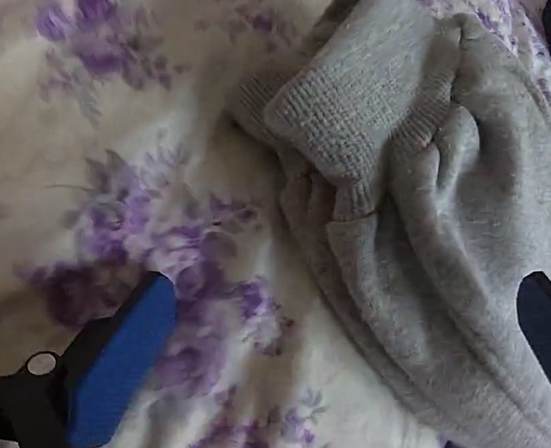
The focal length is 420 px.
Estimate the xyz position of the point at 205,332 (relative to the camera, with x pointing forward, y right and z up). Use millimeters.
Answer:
(113, -20, -30)

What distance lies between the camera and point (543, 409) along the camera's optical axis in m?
0.117

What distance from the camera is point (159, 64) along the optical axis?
0.138 metres

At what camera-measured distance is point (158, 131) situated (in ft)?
0.425

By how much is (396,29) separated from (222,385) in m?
0.122

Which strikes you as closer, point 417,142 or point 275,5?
point 417,142

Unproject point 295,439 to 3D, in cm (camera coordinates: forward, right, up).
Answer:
(10.9, 0.3, -6.2)

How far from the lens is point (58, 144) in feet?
0.360

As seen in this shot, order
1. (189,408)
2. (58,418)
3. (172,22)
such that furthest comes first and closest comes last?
(172,22) → (189,408) → (58,418)

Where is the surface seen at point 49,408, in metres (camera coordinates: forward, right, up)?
(0.062, -0.042, -0.034)

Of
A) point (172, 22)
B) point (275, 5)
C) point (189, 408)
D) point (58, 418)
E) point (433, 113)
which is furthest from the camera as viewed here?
point (275, 5)

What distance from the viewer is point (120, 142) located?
0.396 ft

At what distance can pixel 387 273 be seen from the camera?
0.394 ft

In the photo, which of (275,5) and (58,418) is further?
(275,5)

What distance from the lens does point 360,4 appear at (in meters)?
0.121

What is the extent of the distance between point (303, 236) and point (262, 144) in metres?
0.038

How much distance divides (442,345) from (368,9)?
0.110m

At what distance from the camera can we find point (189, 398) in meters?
0.103

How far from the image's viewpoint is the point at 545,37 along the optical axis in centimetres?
44.0

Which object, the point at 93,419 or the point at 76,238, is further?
the point at 76,238

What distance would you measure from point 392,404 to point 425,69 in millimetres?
114

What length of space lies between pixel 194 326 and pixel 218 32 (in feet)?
0.376

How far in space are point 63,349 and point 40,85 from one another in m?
0.078
